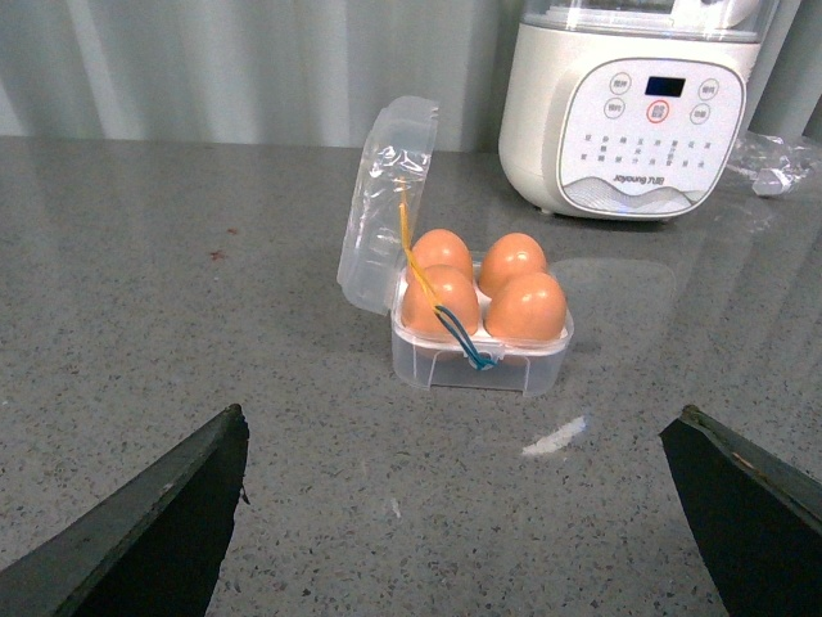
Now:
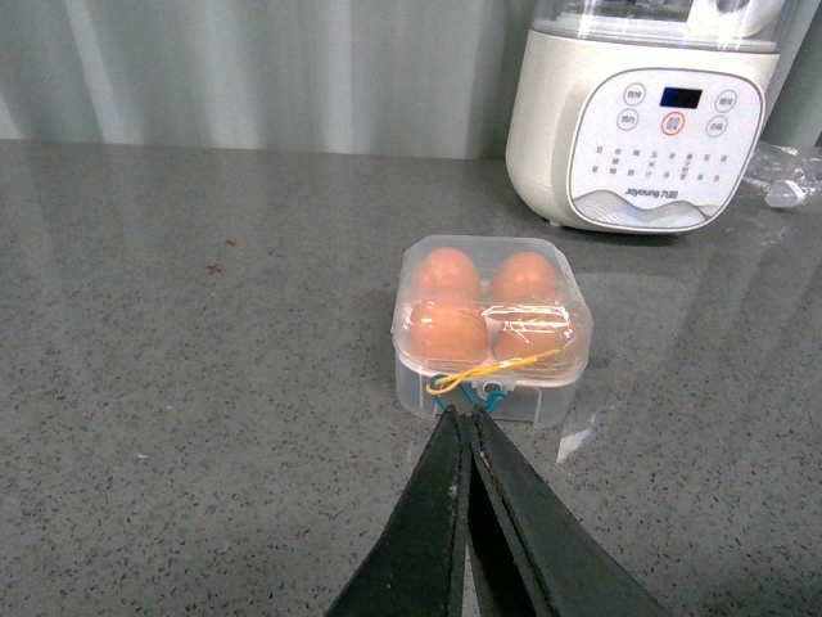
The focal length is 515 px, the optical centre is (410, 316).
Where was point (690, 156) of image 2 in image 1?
[675, 143]
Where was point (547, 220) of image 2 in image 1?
[539, 208]
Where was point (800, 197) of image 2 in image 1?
[786, 184]
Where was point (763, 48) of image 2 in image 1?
[744, 38]
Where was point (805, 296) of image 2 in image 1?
[787, 277]
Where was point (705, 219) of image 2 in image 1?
[691, 204]
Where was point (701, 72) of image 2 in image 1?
[684, 61]
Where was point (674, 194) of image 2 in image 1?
[661, 180]
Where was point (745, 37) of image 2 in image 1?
[728, 28]
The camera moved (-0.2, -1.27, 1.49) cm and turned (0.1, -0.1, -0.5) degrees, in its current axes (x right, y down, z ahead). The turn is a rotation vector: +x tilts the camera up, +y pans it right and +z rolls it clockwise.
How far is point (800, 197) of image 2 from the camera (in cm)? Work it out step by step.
Match in image 1: (786, 184)
Lens distortion: small
Without the rotation = (786, 184) rotated by (-0.1, 0.1, 0.5) degrees = (788, 188)
Shift in x = 788 - 800 = -12 px
Pixels from centre = 788 - 410 = 378 px
Depth = (focal length * move right - pixels from centre * move ahead) / shift = (515 * (-0.2) - 378 * 1.49) / (-12) = (-103 - 563.22) / (-12) = -666.22 / (-12) = 55.5 cm
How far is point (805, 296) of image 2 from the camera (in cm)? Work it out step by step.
Match in image 1: (787, 277)
Lens distortion: small
Without the rotation = (787, 277) rotated by (-0.1, 0.1, 0.5) degrees = (789, 281)
Shift in x = 789 - 805 = -16 px
Pixels from centre = 789 - 410 = 379 px
Depth = (focal length * move right - pixels from centre * move ahead) / shift = (515 * (-0.2) - 379 * 1.49) / (-16) = (-103 - 564.71) / (-16) = -667.71 / (-16) = 41.7 cm
